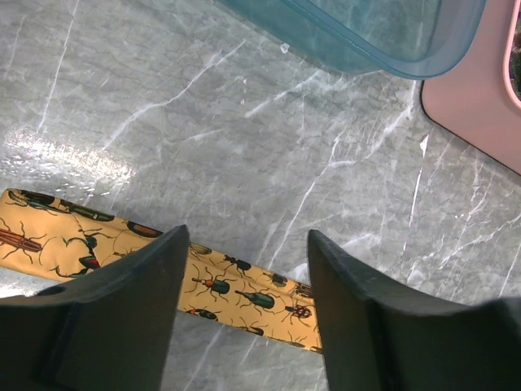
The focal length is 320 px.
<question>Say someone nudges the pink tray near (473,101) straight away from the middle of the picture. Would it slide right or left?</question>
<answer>right</answer>
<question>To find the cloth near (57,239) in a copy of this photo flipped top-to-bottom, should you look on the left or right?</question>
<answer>left</answer>
